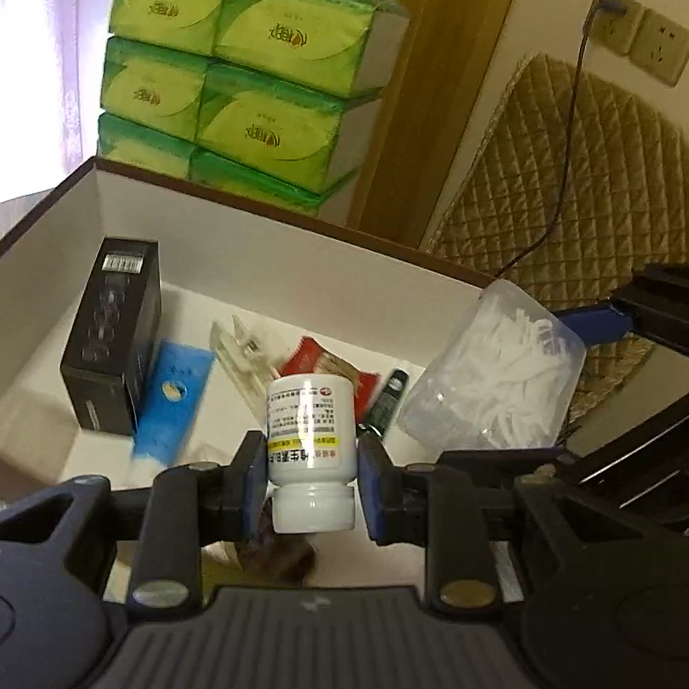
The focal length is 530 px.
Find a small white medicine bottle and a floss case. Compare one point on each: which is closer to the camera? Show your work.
Small white medicine bottle: at (309, 429), depth ~ 14.2 cm
Floss case: at (494, 383), depth ~ 18.6 cm
Compare the depths: 14.2 < 18.6
Closer to the camera: small white medicine bottle
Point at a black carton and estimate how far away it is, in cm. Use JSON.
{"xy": [116, 339], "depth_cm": 30.7}
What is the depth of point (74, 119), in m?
1.19
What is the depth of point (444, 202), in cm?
95.1
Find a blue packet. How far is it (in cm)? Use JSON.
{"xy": [171, 402], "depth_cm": 35.7}
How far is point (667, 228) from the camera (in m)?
0.56
